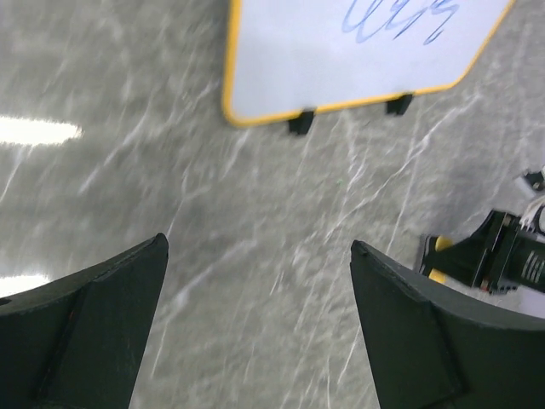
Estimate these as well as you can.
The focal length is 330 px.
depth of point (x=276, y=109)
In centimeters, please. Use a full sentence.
Point (x=276, y=109) lies at roughly 30.2 centimeters from the camera.

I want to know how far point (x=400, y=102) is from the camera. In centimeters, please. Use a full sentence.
Along the camera's viewing axis, point (x=400, y=102) is 40.1 centimeters out.

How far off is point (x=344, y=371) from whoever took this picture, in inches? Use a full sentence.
Seen from the camera, point (x=344, y=371) lies at a depth of 17.6 inches.

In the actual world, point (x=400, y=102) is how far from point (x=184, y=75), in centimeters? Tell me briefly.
Straight-line distance, point (x=400, y=102) to point (x=184, y=75): 25.8 centimeters.

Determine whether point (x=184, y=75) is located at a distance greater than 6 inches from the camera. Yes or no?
yes

